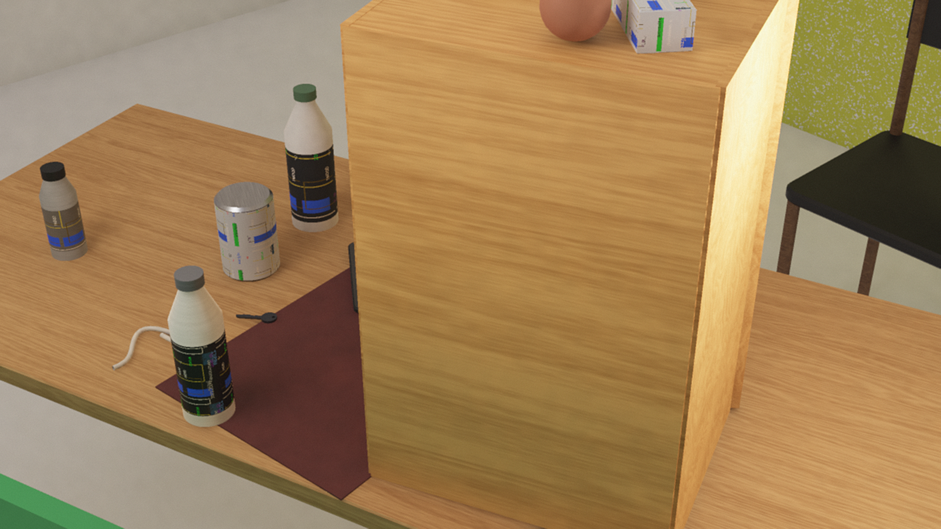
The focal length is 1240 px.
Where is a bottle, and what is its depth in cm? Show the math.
Position in the image: (310, 164)
Edge pixels: (304, 83), (316, 231)
Span in the image = sqrt((316 - 304)^2 + (231 - 83)^2) = 148 px
True span ≈ 20.6 cm
Distance from the camera = focal length * true span / span in the image = 1240 * 20.6 / 148 = 172.6 cm
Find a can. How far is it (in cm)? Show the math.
Position in the image: (247, 231)
Edge pixels: (241, 182), (252, 280)
Span in the image = sqrt((252 - 241)^2 + (280 - 182)^2) = 99 px
True span ≈ 12.6 cm
Distance from the camera = focal length * true span / span in the image = 1240 * 12.6 / 99 = 157.8 cm
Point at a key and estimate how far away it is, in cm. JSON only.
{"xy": [263, 317], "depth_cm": 151.2}
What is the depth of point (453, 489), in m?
1.240
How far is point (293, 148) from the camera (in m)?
1.627
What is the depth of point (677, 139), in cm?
94.3
